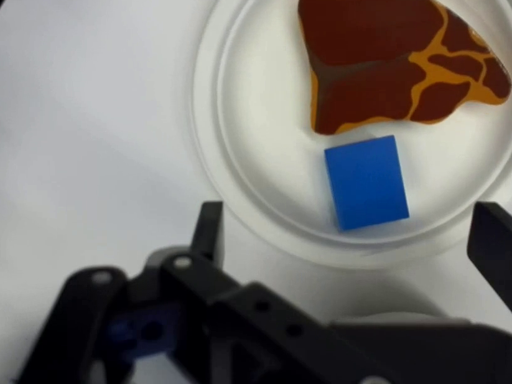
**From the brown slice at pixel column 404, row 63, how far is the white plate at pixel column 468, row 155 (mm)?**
55 millimetres

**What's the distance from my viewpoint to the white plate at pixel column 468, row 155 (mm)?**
214 millimetres

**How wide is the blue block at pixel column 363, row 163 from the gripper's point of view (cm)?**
3.1 centimetres

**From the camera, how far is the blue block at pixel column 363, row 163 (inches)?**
8.0 inches

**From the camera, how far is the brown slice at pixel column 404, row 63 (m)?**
0.200 metres

